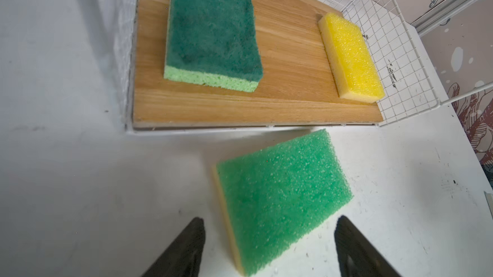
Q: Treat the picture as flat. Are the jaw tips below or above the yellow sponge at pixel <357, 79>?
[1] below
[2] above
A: 1
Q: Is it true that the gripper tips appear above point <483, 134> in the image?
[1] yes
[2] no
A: 2
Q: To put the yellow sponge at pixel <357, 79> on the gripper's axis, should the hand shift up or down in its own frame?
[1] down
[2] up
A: 2
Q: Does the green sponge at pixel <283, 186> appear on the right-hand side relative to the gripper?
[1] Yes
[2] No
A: 1
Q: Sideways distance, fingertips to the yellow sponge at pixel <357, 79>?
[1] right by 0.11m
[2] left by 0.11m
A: 1
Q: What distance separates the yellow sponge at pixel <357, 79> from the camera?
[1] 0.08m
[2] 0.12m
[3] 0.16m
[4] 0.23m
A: 4
